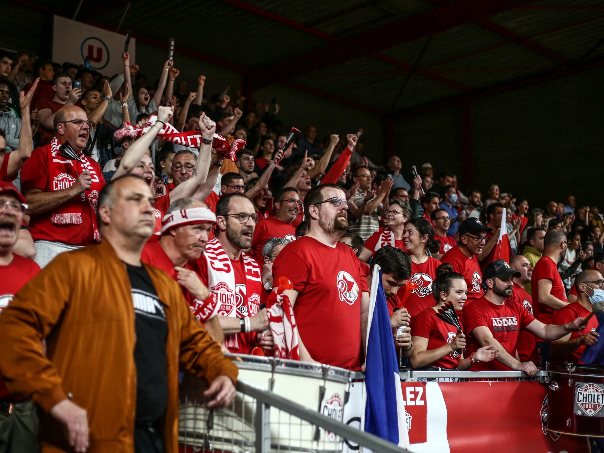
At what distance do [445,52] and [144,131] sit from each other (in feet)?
45.7

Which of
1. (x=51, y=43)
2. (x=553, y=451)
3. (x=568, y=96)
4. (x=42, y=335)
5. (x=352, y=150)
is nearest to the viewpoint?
(x=42, y=335)

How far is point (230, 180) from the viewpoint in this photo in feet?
22.7

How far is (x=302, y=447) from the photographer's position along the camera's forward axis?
2965mm

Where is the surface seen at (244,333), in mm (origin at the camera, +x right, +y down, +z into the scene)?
(-354, 655, 3949)

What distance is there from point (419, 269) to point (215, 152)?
2576 mm

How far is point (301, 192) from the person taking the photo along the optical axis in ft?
29.2

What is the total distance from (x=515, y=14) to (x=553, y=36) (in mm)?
2128

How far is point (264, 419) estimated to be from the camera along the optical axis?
9.26ft

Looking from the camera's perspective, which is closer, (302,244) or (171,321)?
(171,321)

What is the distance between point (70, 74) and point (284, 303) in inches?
260

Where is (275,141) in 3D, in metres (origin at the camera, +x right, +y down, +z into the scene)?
(-0.52, -1.70, 12.88)

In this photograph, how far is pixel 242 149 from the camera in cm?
937

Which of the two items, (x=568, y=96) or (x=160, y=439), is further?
(x=568, y=96)

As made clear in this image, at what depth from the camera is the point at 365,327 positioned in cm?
476

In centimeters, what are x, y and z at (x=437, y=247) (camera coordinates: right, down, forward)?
(184, 28, 869)

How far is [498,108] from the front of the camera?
65.9ft

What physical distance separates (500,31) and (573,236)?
5.47 m

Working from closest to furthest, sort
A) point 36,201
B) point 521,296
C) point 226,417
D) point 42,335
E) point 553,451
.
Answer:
point 42,335 < point 226,417 < point 36,201 < point 553,451 < point 521,296

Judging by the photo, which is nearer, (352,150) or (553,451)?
(553,451)

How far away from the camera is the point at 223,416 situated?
299 cm

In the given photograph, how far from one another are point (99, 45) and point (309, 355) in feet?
33.5

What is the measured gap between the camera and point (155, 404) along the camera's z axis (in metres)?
2.75
